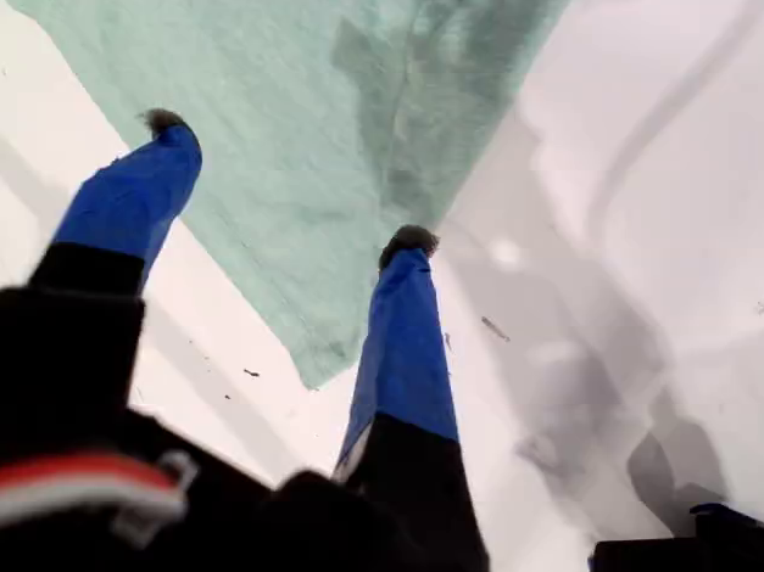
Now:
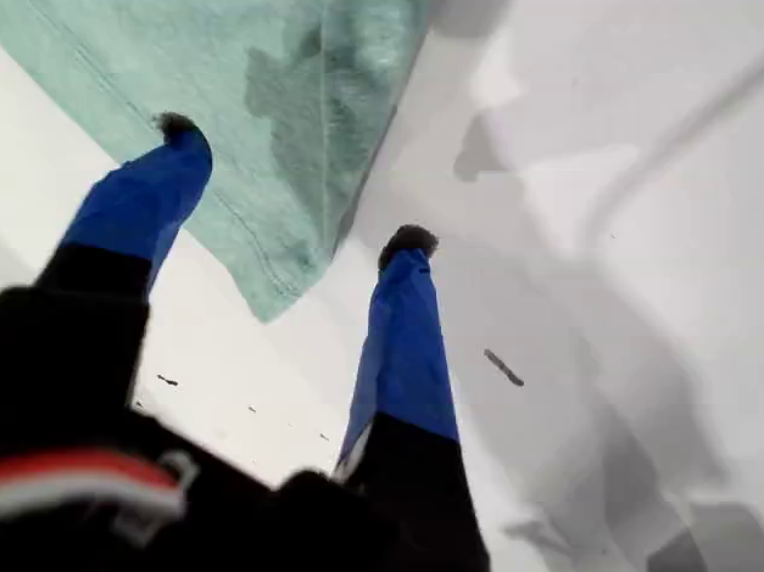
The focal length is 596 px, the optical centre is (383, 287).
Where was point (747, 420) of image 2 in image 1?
[682, 328]
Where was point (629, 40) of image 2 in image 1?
[572, 67]
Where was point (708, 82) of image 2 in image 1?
[622, 89]
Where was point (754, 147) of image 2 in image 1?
[655, 128]
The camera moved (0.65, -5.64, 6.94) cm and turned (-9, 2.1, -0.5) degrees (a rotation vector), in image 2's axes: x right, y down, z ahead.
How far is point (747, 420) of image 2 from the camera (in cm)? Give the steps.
Same point in image 1: (682, 328)
Lens distortion: small
Corrected for the turn = (682, 328) rotated by (9, -2.1, 0.5) degrees = (655, 237)
Shift in y = 237 - 420 = -183 px
Pixels from centre = 237 - 287 = -50 px
Depth = (focal length * move down - pixels from centre * move ahead) / shift = (596 * (-5.64) - (-50) * 6.94) / (-183) = (-3361.44 - (-347)) / (-183) = -3014.44 / (-183) = 16.5 cm
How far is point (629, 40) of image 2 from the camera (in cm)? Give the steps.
Same point in image 1: (572, 67)
Lens distortion: small
Corrected for the turn = (572, 67) rotated by (9, -2.1, 0.5) degrees = (564, -42)
Shift in y = -42 - 40 = -82 px
Pixels from centre = -42 - 287 = -329 px
Depth = (focal length * move down - pixels from centre * move ahead) / shift = (596 * (-5.64) - (-329) * 6.94) / (-82) = (-3361.44 - (-2283.26)) / (-82) = -1078.18 / (-82) = 13.1 cm
